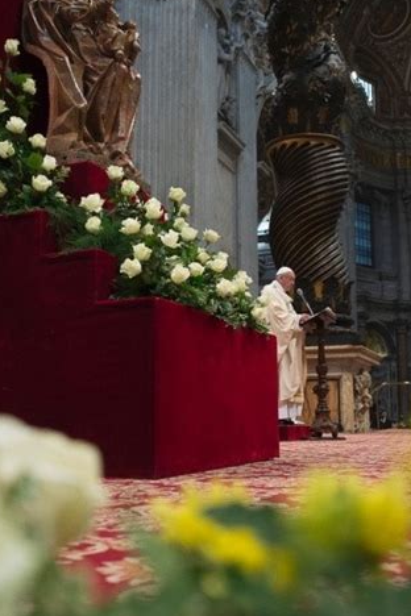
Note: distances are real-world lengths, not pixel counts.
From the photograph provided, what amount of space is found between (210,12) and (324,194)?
578 centimetres

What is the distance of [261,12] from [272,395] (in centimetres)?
1161

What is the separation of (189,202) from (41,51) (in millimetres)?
6781

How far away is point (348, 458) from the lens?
4.45 meters

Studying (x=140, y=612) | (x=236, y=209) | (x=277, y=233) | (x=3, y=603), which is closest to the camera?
(x=3, y=603)

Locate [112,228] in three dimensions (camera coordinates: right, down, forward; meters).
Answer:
(-0.37, -0.32, 3.54)

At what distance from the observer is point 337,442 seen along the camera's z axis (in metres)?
6.93

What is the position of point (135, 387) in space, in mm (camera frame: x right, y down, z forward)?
(-258, 291, 3236)

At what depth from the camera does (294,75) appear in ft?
24.6

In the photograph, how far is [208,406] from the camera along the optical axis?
3.69m

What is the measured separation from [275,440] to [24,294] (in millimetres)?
1710

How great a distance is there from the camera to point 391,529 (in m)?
0.41

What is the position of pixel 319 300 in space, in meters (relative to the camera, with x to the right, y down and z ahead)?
(1.00, -0.06, 7.68)

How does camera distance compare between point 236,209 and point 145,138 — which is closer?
point 145,138

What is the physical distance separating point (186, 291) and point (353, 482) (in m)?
3.11

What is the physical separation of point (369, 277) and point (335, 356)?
48.1 ft

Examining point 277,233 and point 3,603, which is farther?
point 277,233

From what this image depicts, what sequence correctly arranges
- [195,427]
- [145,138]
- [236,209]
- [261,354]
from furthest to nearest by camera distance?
1. [236,209]
2. [145,138]
3. [261,354]
4. [195,427]

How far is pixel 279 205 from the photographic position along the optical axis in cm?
758

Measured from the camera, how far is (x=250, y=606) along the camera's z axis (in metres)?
0.40

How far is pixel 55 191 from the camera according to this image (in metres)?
3.72

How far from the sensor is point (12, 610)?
37 cm
